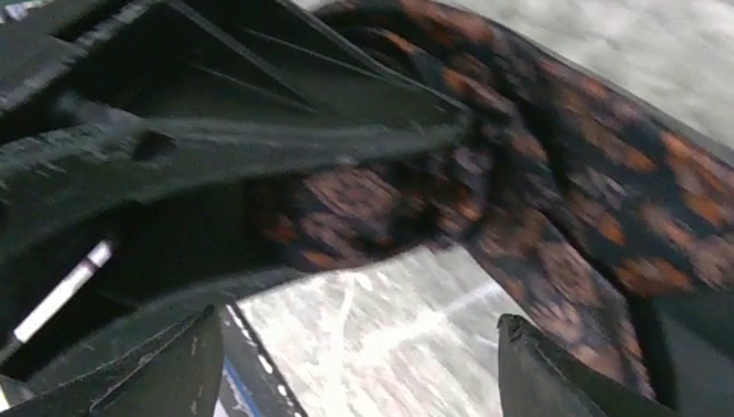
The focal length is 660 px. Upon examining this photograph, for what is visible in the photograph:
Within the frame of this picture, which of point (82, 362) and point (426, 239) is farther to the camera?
point (426, 239)

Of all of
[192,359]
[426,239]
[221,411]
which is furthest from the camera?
[221,411]

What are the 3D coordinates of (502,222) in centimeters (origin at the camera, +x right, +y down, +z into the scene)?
(3.8, 0.4, 18.6)

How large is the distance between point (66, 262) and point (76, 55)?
0.172 feet

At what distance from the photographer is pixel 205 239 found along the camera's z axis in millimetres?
180

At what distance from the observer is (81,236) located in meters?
0.168

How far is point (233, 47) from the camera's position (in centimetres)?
16.6

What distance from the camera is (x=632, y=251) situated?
0.506 feet

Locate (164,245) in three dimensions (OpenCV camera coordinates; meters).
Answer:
(-0.054, 0.010, 0.178)

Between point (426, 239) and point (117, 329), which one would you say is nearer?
point (117, 329)

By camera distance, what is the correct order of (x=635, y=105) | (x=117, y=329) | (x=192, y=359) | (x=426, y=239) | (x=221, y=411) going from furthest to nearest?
(x=221, y=411)
(x=426, y=239)
(x=117, y=329)
(x=635, y=105)
(x=192, y=359)

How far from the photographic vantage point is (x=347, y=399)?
31.7 centimetres

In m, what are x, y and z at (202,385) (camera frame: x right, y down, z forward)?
(-0.033, 0.035, 0.130)

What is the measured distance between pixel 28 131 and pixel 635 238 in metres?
0.135

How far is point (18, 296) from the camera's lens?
0.157 meters

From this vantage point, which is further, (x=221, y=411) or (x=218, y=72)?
(x=221, y=411)

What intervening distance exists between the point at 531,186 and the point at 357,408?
17.8 centimetres

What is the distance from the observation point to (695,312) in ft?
0.484

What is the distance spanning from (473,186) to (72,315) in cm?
10.9

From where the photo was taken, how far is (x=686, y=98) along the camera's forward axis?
0.137 metres

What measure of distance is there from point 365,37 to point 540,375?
0.123m

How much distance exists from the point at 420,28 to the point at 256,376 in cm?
29.2

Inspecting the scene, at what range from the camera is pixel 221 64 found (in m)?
0.168
